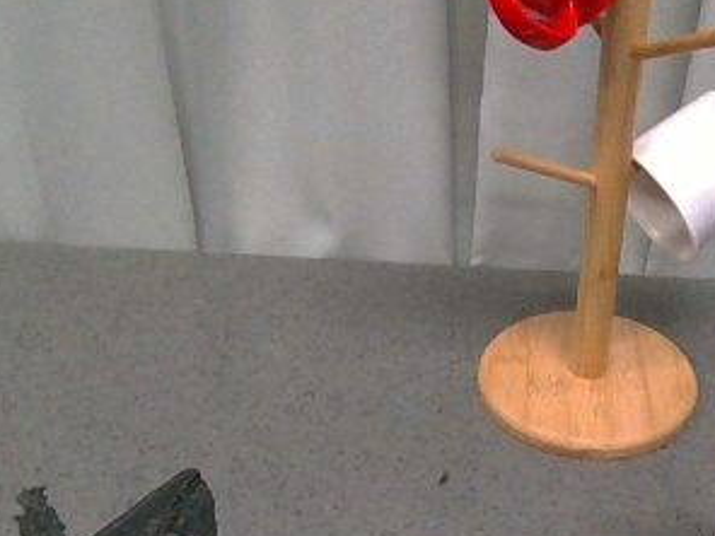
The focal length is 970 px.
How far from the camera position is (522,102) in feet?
2.012

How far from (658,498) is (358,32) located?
13.43 inches

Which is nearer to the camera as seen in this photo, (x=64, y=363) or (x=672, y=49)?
(x=672, y=49)

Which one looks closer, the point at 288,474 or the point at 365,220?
the point at 288,474

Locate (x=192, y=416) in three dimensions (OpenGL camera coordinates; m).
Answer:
(-0.091, -0.084, -0.560)

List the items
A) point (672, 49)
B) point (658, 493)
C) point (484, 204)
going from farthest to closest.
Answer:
point (484, 204)
point (658, 493)
point (672, 49)

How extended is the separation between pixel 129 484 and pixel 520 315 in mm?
269

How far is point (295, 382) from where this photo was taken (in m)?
0.586

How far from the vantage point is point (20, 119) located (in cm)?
69.9

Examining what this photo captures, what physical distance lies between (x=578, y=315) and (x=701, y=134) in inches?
4.83

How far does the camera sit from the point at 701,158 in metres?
0.480

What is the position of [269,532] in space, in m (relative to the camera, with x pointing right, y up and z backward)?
(-0.042, -0.130, -0.480)

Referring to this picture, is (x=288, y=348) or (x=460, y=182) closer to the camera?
(x=288, y=348)

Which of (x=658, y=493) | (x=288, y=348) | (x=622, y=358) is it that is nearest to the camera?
(x=658, y=493)

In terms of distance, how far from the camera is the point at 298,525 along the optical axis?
48.4cm

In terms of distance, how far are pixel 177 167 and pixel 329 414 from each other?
234mm

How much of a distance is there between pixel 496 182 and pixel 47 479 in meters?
0.335

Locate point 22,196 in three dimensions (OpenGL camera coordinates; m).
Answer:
(-0.231, 0.048, -0.730)

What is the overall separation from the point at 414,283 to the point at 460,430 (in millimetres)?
161

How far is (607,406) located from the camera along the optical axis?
533 millimetres

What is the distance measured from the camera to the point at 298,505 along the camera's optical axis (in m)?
0.494

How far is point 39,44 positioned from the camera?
669mm

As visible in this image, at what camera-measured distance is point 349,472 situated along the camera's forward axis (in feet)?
1.691
